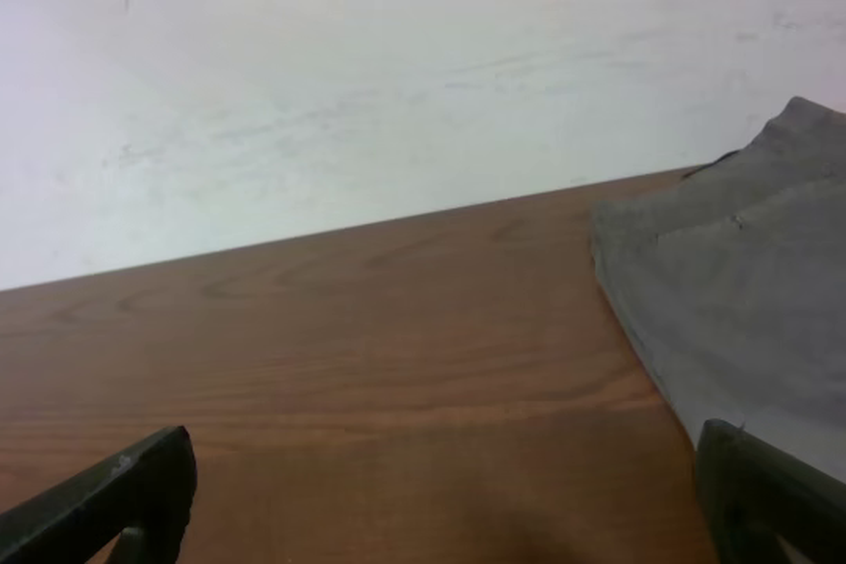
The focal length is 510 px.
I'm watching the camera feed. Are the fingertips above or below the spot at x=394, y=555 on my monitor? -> Above
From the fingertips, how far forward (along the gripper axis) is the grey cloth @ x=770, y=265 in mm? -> 243 millimeters
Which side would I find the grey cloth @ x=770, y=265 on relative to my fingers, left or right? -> Right
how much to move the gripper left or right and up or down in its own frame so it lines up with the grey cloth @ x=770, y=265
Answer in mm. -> 220 millimeters to the right, 61 millimeters down
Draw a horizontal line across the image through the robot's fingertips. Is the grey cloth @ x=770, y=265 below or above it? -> Above
